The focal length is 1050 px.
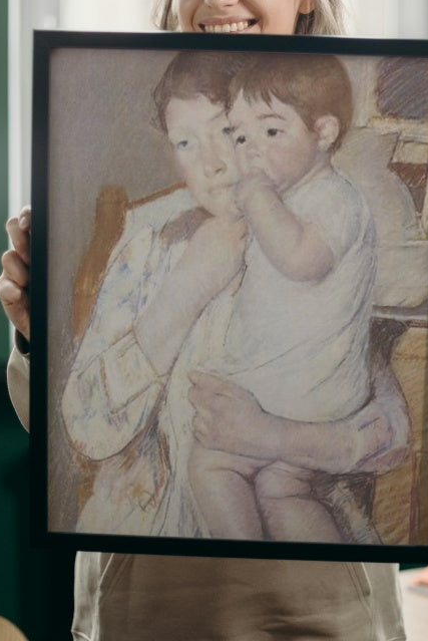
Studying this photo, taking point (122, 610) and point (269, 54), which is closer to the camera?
point (269, 54)

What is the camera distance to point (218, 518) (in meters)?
1.00

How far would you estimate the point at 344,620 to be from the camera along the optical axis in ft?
3.62

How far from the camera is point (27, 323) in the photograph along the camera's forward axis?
1.06m

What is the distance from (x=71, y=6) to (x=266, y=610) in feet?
6.41

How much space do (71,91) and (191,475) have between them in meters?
0.37

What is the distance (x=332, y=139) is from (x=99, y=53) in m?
0.23

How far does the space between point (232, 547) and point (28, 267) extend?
1.08 ft

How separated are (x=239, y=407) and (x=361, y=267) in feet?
0.57

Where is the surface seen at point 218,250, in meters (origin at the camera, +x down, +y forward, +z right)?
(-0.07, 0.98, 0.00)

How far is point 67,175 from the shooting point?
0.97 meters

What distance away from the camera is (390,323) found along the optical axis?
97cm

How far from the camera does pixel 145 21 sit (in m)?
2.71

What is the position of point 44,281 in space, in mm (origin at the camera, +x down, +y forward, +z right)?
(-37, 979, -157)

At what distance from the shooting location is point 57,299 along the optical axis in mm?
986

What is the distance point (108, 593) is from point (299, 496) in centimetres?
27

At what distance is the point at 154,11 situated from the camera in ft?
4.26

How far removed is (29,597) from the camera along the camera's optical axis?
270 centimetres

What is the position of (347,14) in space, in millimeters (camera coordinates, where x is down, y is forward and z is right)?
(-374, 1261, 163)

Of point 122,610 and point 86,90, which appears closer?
point 86,90
